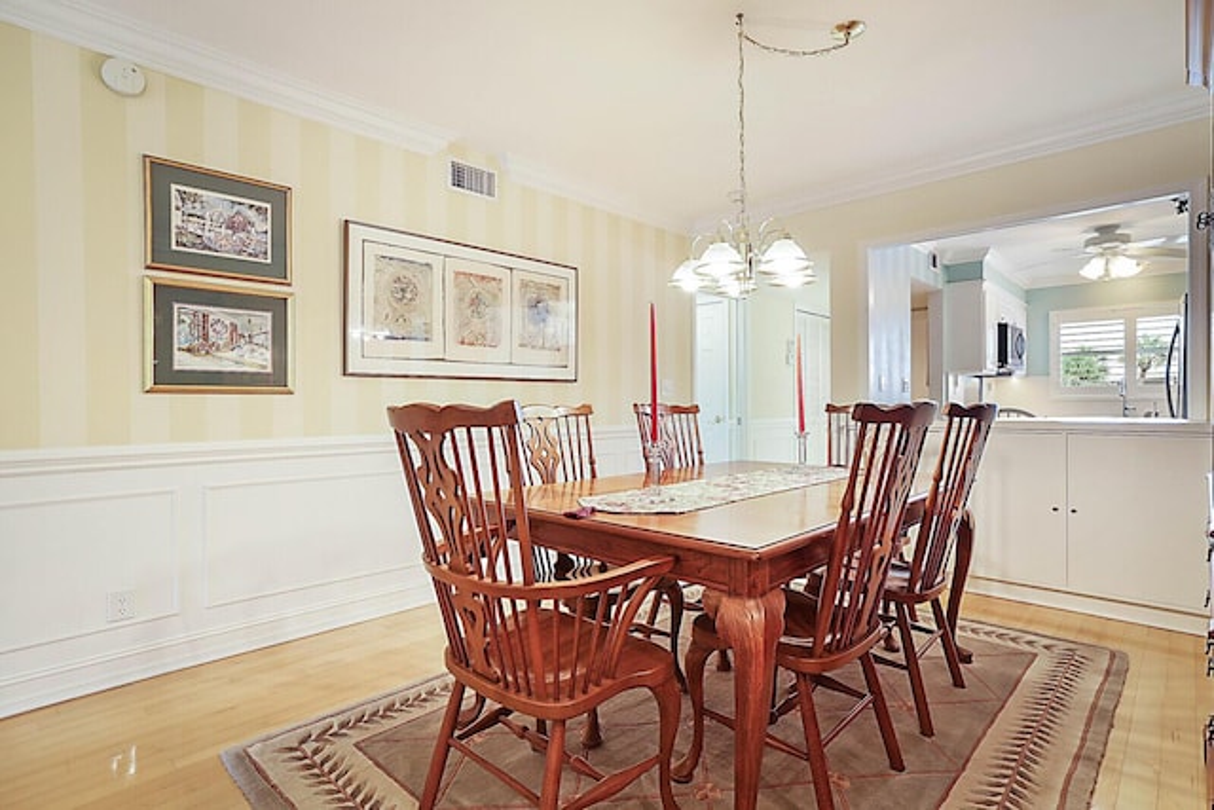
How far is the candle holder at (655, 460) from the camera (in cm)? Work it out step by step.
Edge pixels: (654, 440), (655, 487)
Real span ≈ 17.8 cm
Span in the image = √((655 - 654)² + (487 - 440)²) = 47 px
Focal length ≈ 650 px
Distance from the camera = focal length · real span / span in the image = 650 · 17.8 / 47 = 246.2 cm
